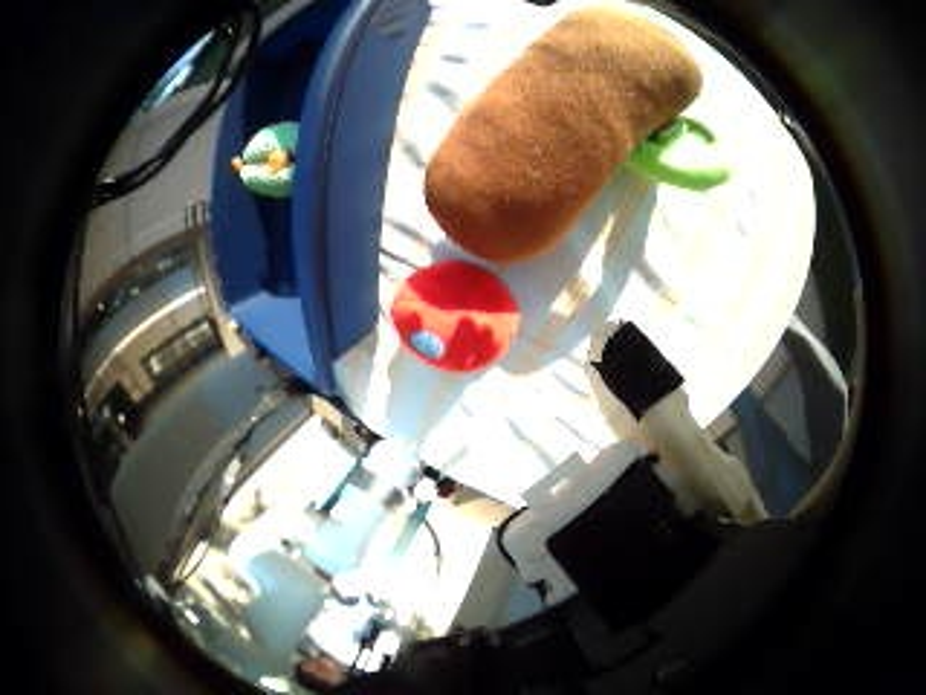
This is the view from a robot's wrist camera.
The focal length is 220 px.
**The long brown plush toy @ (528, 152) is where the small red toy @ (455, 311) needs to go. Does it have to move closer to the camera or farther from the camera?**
closer

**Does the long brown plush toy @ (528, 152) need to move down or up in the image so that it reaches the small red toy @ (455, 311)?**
down

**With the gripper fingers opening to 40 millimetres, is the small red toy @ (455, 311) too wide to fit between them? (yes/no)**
Yes.

